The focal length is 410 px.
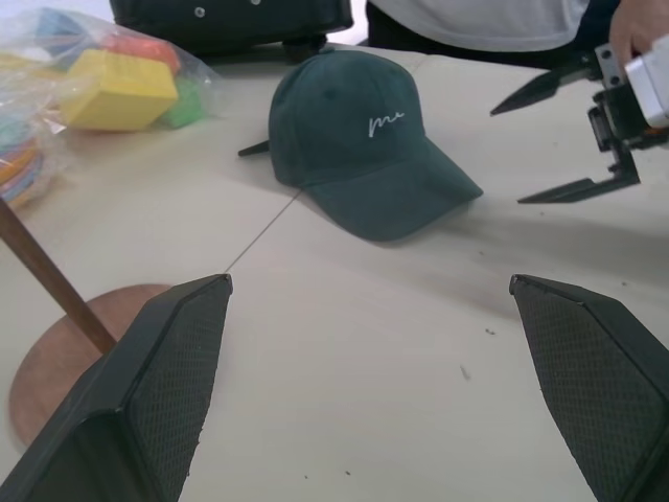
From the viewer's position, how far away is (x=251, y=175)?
1.494 feet

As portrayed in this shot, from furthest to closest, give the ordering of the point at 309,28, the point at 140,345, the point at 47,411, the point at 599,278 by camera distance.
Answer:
the point at 309,28
the point at 599,278
the point at 47,411
the point at 140,345

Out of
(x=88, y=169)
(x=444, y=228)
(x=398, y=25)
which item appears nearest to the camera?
(x=444, y=228)

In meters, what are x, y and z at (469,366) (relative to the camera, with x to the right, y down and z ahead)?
(0.090, 0.075, 0.275)

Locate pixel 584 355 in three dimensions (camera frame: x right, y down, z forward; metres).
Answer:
(0.045, 0.018, 0.074)

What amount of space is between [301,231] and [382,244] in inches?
2.98

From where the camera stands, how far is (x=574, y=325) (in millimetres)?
77

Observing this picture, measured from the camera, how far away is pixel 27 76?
1.417 feet

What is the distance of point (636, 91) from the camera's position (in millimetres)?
244

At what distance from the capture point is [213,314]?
0.291 feet

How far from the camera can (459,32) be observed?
682 millimetres

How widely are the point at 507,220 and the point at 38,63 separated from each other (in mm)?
520

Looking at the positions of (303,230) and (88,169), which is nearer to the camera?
(303,230)

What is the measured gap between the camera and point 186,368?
0.246ft

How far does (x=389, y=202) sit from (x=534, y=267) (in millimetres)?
133

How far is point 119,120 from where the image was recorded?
0.490 m

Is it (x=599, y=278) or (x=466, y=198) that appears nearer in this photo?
(x=599, y=278)

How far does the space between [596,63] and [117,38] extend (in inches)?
18.84

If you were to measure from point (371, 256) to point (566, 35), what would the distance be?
562mm

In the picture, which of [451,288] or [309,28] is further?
[309,28]

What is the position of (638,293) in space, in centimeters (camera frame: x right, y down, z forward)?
(22.8, 2.9, 30.7)

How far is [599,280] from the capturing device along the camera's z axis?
0.318 metres

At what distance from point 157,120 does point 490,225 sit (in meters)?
0.418
